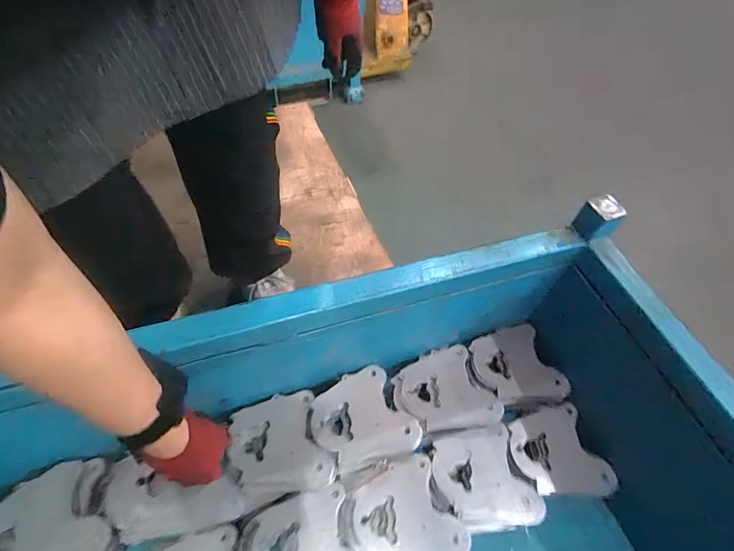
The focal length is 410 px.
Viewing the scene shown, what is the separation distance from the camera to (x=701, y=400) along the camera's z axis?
0.486m

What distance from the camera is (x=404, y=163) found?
59.22 inches

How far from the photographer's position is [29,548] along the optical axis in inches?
20.18

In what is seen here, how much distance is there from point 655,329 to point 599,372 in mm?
130

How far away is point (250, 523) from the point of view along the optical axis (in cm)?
56.4

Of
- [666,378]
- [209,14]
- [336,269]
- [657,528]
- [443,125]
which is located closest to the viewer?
[209,14]

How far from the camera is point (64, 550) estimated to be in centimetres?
52.2

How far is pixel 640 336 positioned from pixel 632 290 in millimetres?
59

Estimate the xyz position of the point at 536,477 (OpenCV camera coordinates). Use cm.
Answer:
(25.5, 30.3, 62.8)

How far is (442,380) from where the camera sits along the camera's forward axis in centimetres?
67.7

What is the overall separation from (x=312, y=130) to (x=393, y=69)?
1.852 ft

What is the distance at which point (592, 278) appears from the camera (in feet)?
1.947

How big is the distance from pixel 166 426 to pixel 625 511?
0.664m

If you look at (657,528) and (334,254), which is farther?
(334,254)

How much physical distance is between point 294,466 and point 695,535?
52.8 centimetres

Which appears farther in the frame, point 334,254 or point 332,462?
point 334,254

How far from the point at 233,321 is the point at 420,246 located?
1042mm

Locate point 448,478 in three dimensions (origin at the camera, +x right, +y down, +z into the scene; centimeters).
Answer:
(12.0, 30.1, 61.9)

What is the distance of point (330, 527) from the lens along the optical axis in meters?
0.568

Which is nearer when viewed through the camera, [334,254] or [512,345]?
[512,345]

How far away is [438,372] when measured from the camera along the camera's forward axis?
68.4cm

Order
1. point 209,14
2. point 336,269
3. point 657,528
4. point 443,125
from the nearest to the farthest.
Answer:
1. point 209,14
2. point 657,528
3. point 336,269
4. point 443,125

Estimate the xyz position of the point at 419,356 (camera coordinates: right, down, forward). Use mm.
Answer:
(89, 136, 702)
